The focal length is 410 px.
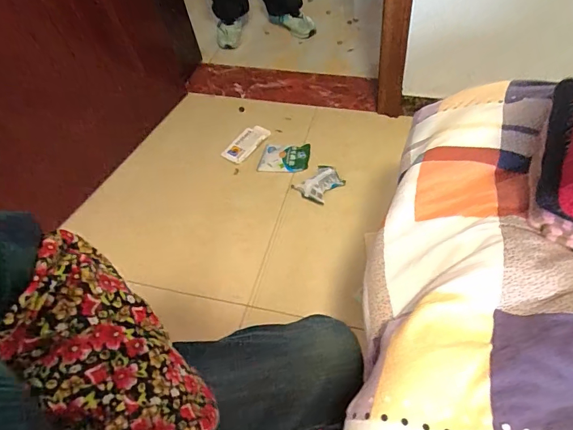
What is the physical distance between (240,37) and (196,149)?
55.8 cm

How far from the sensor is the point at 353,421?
394mm

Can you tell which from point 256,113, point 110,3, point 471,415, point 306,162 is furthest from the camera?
point 256,113

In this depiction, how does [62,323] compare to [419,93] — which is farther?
[419,93]

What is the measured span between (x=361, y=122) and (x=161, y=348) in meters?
1.184

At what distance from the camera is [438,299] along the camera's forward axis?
0.436 m

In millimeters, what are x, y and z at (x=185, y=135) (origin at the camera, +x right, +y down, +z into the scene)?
(-372, -302, 1537)

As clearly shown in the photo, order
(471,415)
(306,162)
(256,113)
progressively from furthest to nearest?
1. (256,113)
2. (306,162)
3. (471,415)

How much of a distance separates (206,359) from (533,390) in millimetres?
328

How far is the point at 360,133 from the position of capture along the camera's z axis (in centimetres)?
134.5

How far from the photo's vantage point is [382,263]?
544 millimetres

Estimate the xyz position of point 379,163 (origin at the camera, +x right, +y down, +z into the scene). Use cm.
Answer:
(29.7, -16.7, 126.3)

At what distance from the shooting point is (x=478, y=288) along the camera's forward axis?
1.425ft

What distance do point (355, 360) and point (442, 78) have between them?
1.083 meters

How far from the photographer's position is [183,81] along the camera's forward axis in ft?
5.448

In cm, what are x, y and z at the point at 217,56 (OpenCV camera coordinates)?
(-31.3, -72.9, 184.5)

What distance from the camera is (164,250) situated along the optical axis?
3.814 feet

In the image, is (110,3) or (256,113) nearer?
(110,3)

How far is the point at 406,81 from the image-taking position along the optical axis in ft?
4.243

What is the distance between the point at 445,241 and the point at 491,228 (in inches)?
2.25

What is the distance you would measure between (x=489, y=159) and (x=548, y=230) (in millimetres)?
143

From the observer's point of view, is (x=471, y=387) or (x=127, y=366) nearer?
(x=127, y=366)

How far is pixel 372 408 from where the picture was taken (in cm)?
38.5
